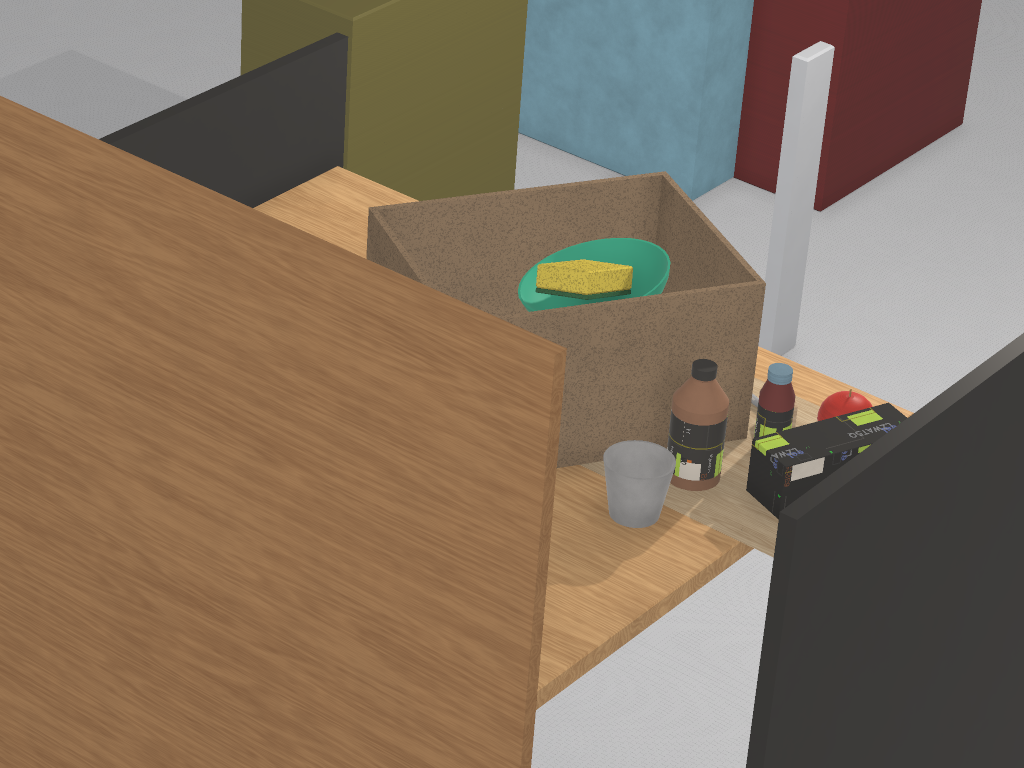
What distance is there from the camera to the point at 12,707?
379.8cm

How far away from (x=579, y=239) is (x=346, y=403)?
70.3cm

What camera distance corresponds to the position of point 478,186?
5360 millimetres

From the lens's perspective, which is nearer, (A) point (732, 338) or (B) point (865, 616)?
(B) point (865, 616)

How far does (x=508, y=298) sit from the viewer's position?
380.9 cm

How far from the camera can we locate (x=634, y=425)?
360.9 cm

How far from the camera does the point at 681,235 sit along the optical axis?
3767mm

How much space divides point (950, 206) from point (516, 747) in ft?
9.498

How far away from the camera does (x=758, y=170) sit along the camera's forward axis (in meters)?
5.882

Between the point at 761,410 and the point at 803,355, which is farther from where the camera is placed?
the point at 803,355

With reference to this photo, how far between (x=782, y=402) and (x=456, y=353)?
674 millimetres

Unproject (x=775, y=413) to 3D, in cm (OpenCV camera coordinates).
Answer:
(31.8, 3.6, 360.8)

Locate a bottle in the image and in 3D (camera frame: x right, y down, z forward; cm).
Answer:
(775, 401), at (31.8, 2.1, 360.1)

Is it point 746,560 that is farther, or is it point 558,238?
point 746,560

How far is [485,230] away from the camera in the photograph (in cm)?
374.2

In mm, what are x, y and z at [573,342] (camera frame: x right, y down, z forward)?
(72, -49, 3511)

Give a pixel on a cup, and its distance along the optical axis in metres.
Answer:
(637,481), 3.452 metres

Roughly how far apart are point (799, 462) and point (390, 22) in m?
1.698

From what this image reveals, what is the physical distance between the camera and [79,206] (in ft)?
10.943
